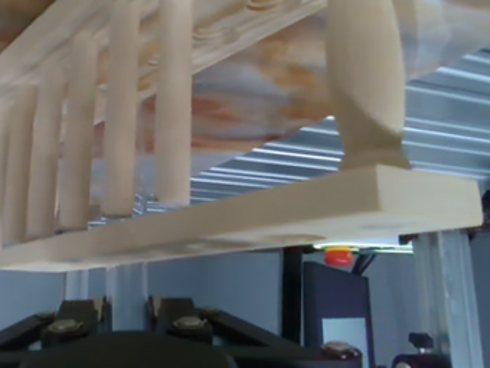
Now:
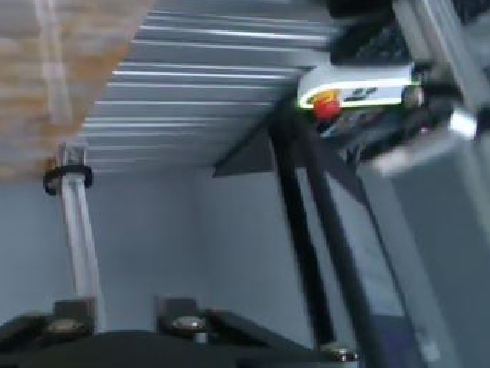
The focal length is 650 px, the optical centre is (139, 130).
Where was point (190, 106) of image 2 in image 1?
hidden
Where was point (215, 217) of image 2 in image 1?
[219, 270]
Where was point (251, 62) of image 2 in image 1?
hidden
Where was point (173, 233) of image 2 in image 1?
[175, 281]
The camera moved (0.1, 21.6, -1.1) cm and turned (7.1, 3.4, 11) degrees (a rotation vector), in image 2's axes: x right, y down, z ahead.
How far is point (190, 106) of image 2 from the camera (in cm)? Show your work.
Match in image 1: hidden, so can't triangulate
Depth ~ 75.4 cm
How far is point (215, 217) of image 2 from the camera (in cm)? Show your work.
Match in image 1: (219, 270)
Lens distortion: small
Corrected for the turn = (219, 270) rotated by (-7.1, -3.4, -11) degrees = (216, 340)
Disparity in y = 340 - 217 = 123 px
Pixels from centre = 340 - 130 = 210 px
Depth = (focal length * move down - pixels from centre * move ahead) / disparity = (650 * 21.6 - 210 * (-1.1)) / 123 = (14040 - (-231)) / 123 = 14271 / 123 = 116.0 cm
